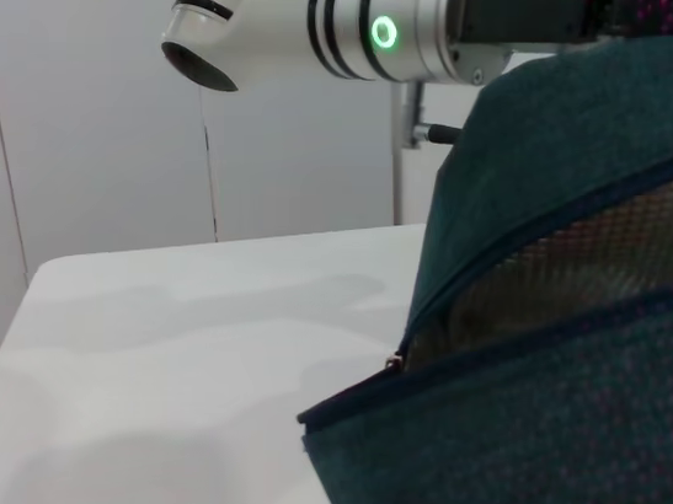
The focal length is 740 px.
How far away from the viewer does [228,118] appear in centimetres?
133.8

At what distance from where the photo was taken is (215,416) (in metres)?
0.397

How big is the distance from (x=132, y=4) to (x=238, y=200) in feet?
1.236

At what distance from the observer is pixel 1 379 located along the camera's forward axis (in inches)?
17.28

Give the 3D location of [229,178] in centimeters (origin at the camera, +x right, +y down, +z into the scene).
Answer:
(-19.6, -13.4, 137.2)

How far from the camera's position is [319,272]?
621 mm

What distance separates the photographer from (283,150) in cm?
136.3

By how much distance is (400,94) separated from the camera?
134.4 centimetres

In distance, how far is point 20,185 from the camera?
133.8 cm

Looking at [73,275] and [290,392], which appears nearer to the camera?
[290,392]

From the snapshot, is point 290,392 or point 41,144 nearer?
point 290,392

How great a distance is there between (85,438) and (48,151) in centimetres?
106.0

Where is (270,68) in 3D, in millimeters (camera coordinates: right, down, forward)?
(-34, -95, 389)

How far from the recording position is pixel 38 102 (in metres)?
1.306

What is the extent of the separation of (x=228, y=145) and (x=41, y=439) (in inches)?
40.13

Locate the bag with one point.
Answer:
[566,450]

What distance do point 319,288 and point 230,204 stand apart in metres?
0.829

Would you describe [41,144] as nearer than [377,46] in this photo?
No
